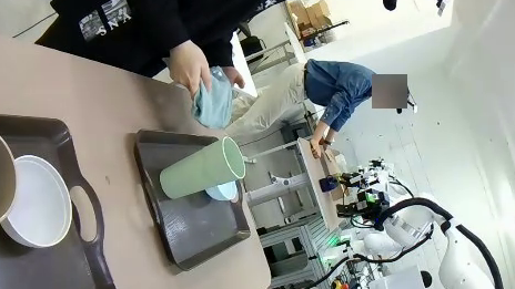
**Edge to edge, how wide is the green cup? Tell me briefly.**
I'd estimate 70 millimetres.

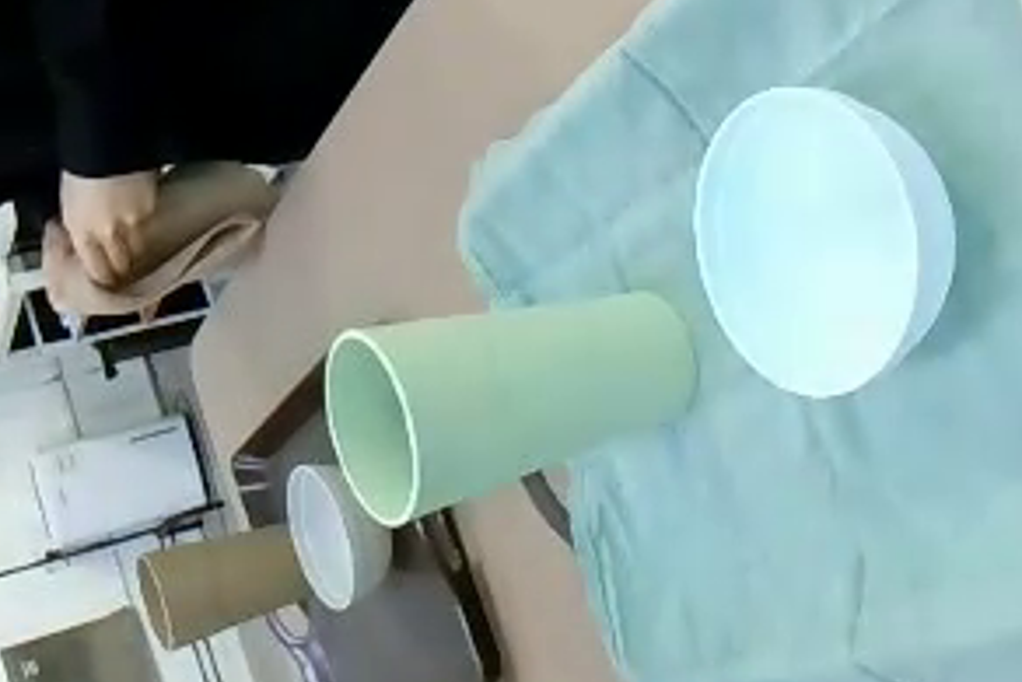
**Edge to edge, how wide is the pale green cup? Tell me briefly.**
I'd estimate 72 millimetres.

